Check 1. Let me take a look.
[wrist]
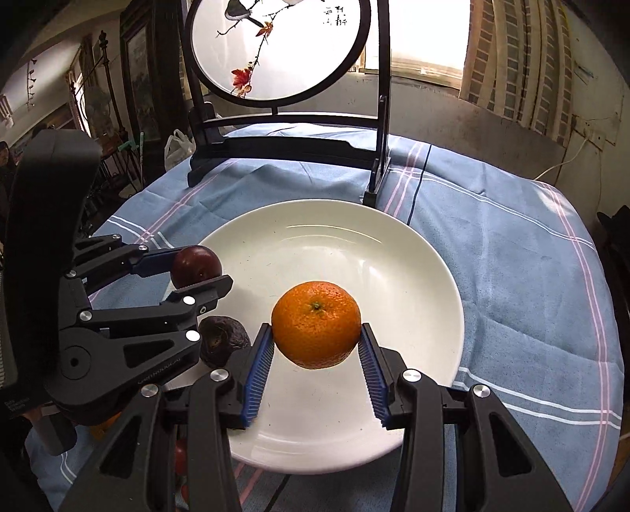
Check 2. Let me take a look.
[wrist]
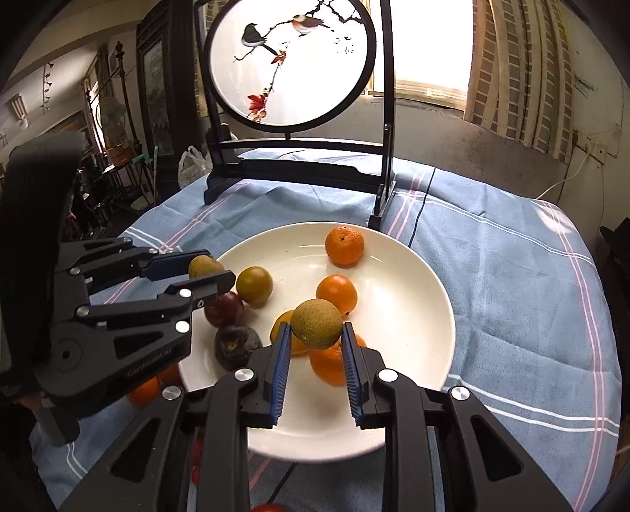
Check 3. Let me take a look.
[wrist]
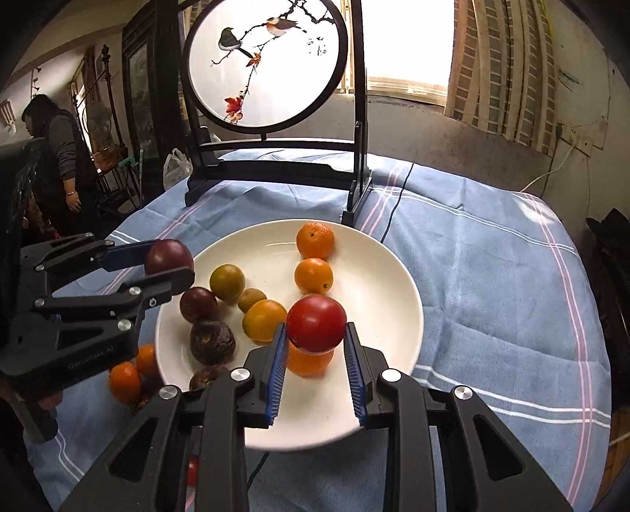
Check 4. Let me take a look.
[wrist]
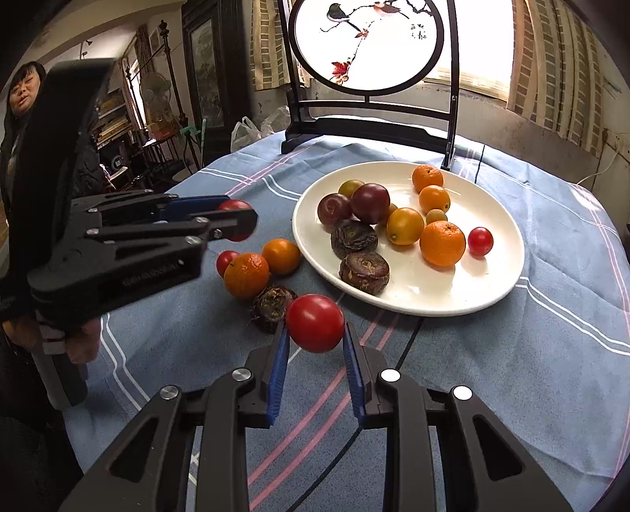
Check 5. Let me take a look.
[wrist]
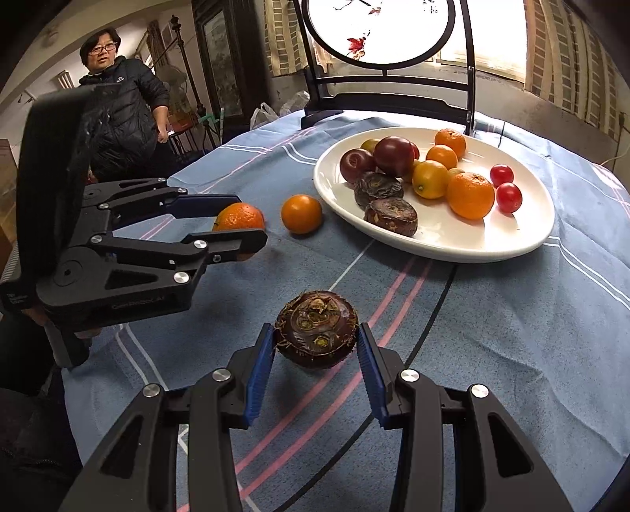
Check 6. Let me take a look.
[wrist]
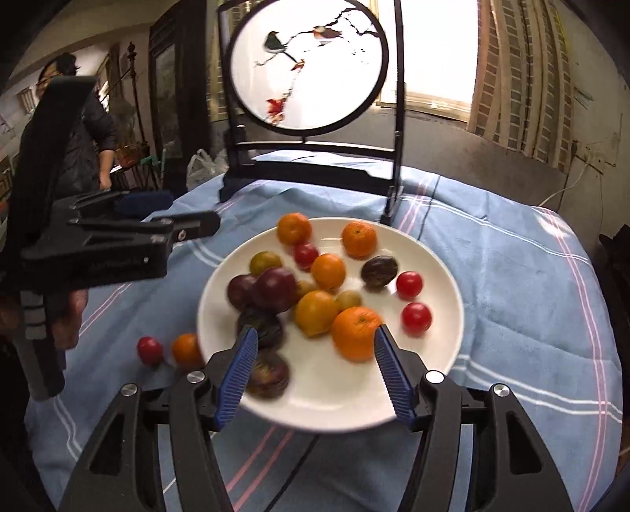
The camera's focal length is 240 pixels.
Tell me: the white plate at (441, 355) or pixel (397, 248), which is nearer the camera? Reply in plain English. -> Between the white plate at (441, 355) and pixel (397, 248), the one more in the foreground is the white plate at (441, 355).
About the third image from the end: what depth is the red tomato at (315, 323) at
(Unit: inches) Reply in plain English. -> The distance from the camera to the red tomato at (315, 323) is 4.3 in.
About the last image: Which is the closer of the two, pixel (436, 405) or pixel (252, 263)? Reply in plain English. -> Checking pixel (436, 405) against pixel (252, 263), the one with less depth is pixel (436, 405).
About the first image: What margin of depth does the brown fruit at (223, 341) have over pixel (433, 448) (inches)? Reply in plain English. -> The brown fruit at (223, 341) is more remote from the camera than pixel (433, 448) by 4.8 in.
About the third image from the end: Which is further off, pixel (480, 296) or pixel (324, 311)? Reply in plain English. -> In terms of distance to the camera, between pixel (480, 296) and pixel (324, 311) the larger belongs to pixel (480, 296).
